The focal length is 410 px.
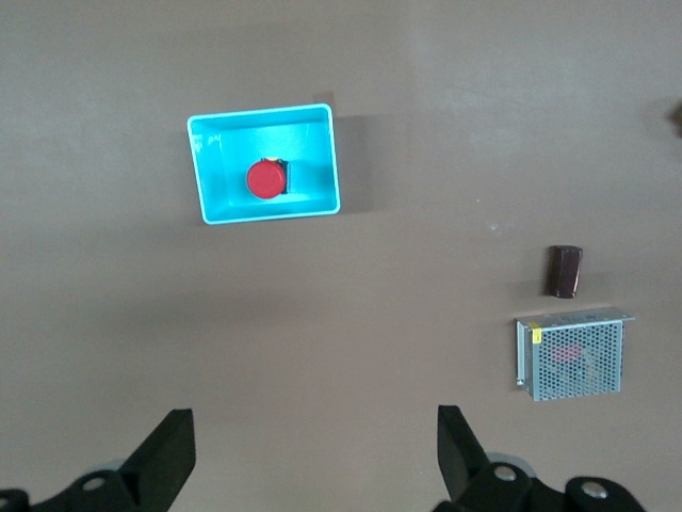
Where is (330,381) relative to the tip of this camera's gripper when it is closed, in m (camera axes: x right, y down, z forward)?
(-0.008, 0.098, 0.386)

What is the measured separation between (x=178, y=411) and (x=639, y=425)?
65.5 cm

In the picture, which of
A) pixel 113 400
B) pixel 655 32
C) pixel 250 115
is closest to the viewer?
pixel 250 115

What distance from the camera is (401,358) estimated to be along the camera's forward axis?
54.2 centimetres

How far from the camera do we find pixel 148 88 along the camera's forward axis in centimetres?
46.2

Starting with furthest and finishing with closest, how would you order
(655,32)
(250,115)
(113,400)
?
(113,400) → (655,32) → (250,115)

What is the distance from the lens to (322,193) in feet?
1.612

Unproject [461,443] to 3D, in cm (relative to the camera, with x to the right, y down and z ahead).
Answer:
(3.5, 5.4, 12.1)

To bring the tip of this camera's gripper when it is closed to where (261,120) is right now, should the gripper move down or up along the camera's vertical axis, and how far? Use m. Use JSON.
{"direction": "up", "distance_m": 0.211}

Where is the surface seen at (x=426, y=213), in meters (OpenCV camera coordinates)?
(0.099, -0.056, 0.496)

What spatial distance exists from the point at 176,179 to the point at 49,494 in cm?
50.0

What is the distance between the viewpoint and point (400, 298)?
1.713 ft

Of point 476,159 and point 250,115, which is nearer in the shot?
point 250,115

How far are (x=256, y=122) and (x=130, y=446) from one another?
1.563 feet

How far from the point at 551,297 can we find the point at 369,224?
25.2 cm

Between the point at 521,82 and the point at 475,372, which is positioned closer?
the point at 521,82

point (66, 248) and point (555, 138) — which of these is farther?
point (66, 248)

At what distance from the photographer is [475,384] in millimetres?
552

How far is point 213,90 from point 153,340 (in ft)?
1.055

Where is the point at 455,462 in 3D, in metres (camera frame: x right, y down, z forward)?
(0.034, 0.061, 0.124)

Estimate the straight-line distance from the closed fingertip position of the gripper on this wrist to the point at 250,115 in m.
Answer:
0.330

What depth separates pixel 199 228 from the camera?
1.643 feet

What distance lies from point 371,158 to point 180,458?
39.9 centimetres

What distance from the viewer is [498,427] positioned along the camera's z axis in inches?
22.37

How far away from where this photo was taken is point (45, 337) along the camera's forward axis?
53.4 cm

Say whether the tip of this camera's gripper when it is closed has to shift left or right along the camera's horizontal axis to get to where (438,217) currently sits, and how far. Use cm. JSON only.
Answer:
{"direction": "right", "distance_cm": 12.4}

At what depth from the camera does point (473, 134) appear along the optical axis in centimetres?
47.4
